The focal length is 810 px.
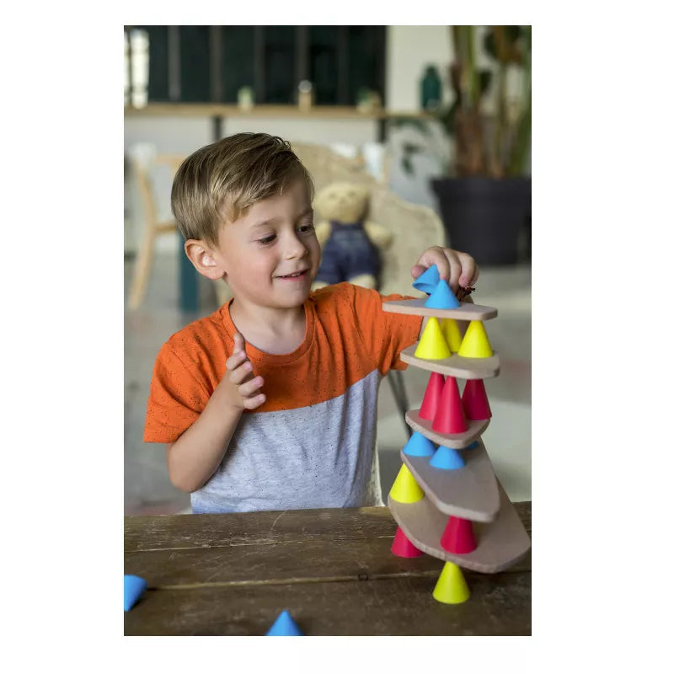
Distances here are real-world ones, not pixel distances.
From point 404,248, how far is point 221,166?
4.13ft

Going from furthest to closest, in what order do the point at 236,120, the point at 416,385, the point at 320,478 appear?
the point at 236,120, the point at 416,385, the point at 320,478

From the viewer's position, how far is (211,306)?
261 cm

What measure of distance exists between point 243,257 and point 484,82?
3113mm

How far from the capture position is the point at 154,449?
6.32ft

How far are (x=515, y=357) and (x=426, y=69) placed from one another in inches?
74.7

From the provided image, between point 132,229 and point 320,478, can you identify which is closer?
point 320,478

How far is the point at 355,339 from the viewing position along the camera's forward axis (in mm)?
1115

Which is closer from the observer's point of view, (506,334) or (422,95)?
(506,334)

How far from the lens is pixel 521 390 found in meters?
1.49

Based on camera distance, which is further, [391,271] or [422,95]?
[422,95]

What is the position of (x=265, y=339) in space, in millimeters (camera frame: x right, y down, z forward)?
(-92, 3, 1042)

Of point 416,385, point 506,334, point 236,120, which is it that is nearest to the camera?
point 416,385

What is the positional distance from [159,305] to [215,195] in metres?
1.77

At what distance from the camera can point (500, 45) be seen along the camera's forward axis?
3.60m

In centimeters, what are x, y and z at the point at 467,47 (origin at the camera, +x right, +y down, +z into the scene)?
(58, -128, 357)

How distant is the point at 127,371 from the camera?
2098 millimetres

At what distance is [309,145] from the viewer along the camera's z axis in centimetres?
215

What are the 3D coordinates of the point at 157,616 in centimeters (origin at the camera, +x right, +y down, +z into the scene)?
(-15, 23, 67)

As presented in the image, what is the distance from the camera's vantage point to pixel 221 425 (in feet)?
3.02

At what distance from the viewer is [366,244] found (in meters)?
2.17

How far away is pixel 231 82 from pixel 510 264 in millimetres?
1650

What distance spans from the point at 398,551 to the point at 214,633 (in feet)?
0.61
